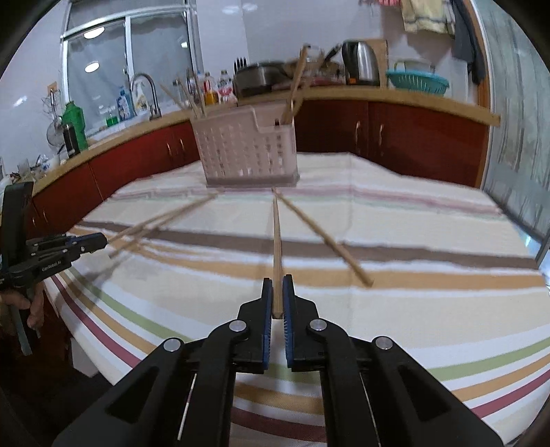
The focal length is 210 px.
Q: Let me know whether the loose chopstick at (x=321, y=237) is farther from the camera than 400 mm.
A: no
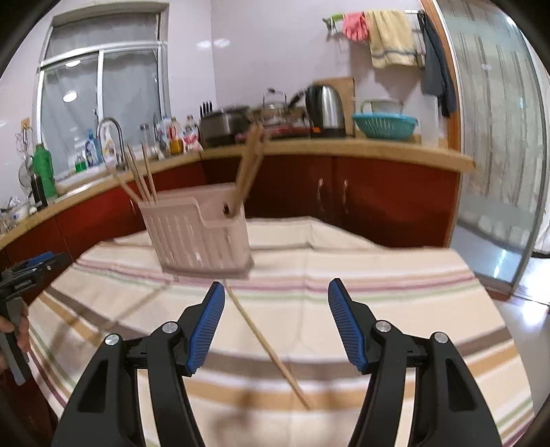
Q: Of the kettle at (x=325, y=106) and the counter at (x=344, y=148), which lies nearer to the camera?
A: the counter
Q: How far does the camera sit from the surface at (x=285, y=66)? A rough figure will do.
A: about 1093 mm
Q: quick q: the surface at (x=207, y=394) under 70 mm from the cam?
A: no
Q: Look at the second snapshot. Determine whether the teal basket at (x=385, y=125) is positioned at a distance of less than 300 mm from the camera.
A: no
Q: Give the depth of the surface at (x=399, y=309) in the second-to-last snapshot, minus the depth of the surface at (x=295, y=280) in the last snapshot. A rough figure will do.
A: -178 mm
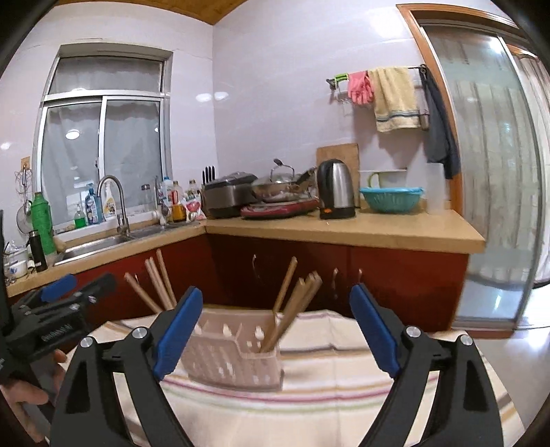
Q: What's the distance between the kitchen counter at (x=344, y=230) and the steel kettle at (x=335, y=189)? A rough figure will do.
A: about 203 mm
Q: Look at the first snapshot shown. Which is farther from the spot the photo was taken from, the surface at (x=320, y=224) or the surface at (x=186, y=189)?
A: the surface at (x=186, y=189)
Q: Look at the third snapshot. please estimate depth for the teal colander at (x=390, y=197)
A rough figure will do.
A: about 740 mm
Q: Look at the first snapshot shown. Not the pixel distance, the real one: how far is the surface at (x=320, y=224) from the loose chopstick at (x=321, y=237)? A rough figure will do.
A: about 26 mm
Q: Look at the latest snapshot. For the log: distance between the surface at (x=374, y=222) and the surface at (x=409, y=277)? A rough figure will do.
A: about 243 mm
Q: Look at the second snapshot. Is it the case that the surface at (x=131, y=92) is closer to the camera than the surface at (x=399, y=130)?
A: no
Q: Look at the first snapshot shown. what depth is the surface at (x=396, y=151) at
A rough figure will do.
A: about 549 mm
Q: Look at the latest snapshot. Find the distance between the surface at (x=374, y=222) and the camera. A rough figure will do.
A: about 681 mm
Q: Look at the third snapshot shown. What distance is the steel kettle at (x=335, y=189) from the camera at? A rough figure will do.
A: about 755 mm
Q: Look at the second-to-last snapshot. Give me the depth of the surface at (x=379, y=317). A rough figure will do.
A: about 233 mm
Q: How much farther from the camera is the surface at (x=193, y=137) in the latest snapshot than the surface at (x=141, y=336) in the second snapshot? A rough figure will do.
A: 1329 mm
